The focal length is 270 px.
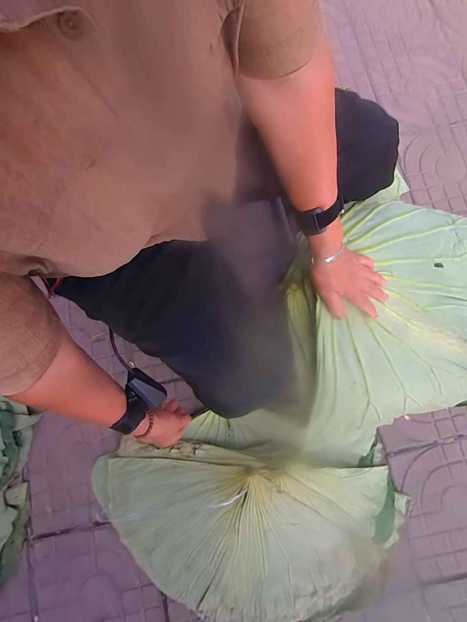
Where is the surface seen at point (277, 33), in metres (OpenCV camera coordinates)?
(0.037, -0.230, 0.228)

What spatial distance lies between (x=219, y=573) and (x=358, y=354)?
612 mm

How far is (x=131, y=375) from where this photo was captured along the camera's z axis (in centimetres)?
42.7

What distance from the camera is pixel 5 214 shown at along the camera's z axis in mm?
177

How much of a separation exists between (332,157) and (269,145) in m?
0.08

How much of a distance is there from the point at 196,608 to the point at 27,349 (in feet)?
2.48

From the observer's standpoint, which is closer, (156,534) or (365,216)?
(365,216)

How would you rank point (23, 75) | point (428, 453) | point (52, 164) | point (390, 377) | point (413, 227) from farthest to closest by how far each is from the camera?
point (428, 453) > point (413, 227) > point (390, 377) > point (52, 164) > point (23, 75)

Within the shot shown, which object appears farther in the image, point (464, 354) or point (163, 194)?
point (464, 354)

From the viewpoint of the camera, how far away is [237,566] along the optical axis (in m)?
0.64

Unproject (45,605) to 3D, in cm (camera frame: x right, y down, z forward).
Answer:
(-44.0, 68.9, 64.1)

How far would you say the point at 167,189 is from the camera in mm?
292

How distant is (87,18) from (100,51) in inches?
0.68

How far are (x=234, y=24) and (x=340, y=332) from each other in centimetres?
40.3

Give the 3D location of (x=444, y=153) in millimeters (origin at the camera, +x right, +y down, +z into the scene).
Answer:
(670, -501, 871)

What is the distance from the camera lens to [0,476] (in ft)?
2.15

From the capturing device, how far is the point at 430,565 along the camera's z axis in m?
0.67

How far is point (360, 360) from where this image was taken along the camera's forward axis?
467 millimetres

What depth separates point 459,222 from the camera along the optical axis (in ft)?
1.71

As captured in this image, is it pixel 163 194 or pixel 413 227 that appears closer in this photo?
pixel 163 194

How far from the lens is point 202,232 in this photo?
383mm

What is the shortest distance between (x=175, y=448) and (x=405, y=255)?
2.168 ft

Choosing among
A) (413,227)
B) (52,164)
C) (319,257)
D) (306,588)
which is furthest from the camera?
(306,588)
